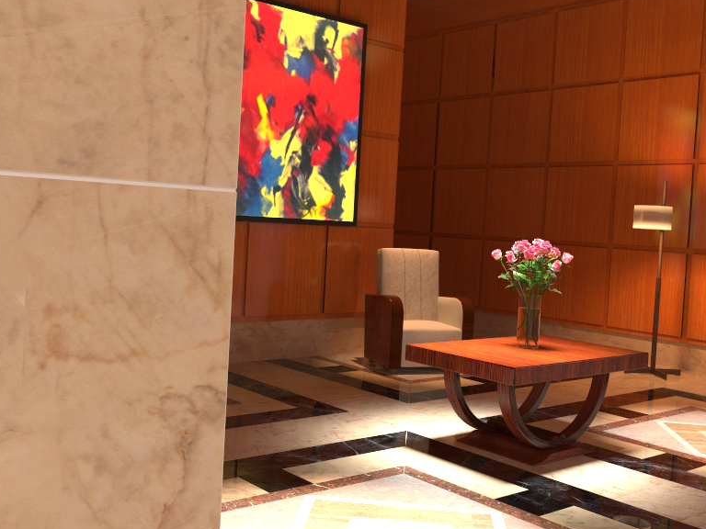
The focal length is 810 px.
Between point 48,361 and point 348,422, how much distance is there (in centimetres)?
414

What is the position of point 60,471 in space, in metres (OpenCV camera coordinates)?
(-0.26, 0.19, 0.73)

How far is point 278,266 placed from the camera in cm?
662

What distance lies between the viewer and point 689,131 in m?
7.33

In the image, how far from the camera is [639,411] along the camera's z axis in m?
5.50

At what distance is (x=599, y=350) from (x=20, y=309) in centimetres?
418

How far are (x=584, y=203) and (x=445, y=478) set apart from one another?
16.4 feet

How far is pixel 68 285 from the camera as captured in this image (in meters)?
0.72

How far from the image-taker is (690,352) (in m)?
7.37

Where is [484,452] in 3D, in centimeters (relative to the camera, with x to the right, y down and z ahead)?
(69, 98, 429)

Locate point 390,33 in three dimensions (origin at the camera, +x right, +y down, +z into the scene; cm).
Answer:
(33, -206, 722)

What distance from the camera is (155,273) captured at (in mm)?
778

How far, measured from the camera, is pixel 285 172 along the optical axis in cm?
653

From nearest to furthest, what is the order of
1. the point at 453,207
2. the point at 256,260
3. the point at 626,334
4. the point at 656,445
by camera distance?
the point at 656,445 < the point at 256,260 < the point at 626,334 < the point at 453,207

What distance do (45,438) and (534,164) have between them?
27.2ft

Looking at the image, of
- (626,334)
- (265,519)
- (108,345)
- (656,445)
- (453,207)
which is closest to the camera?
(108,345)

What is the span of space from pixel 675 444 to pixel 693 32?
13.9 feet

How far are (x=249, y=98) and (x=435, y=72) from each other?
159 inches

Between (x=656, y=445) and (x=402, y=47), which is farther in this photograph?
(x=402, y=47)

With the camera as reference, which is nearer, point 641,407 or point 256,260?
point 641,407

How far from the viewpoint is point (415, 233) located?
999 cm

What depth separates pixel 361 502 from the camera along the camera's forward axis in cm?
341

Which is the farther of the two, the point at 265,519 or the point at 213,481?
the point at 265,519
